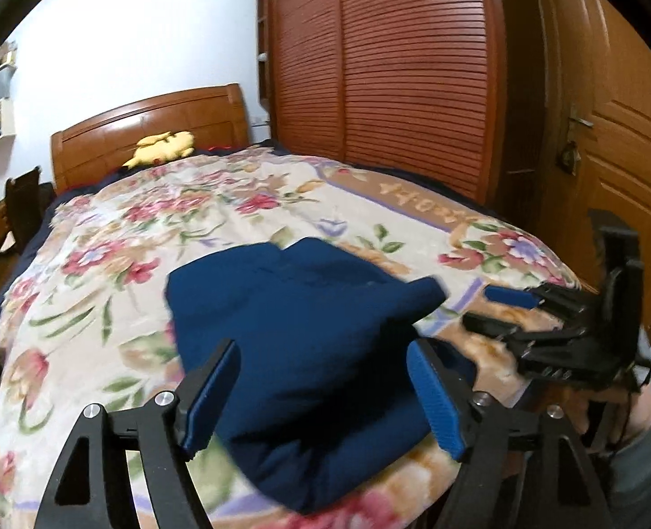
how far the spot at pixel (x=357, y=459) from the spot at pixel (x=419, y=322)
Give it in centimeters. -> 20.2
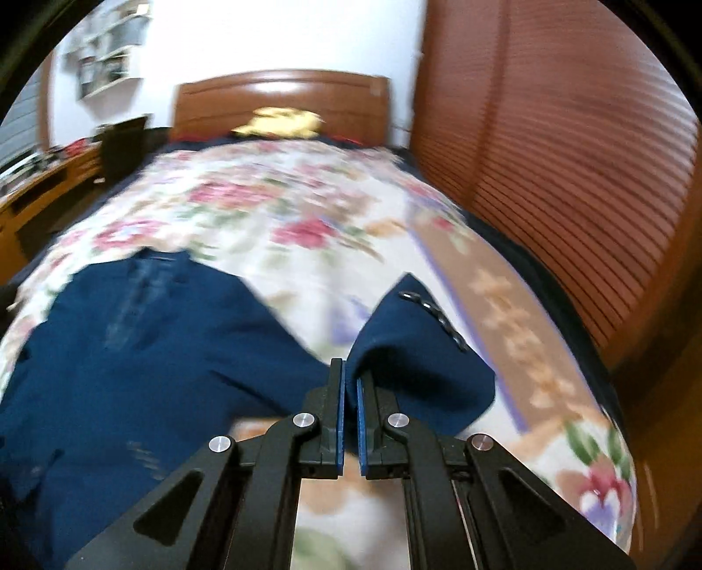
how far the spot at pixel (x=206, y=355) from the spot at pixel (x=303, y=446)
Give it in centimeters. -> 24.4
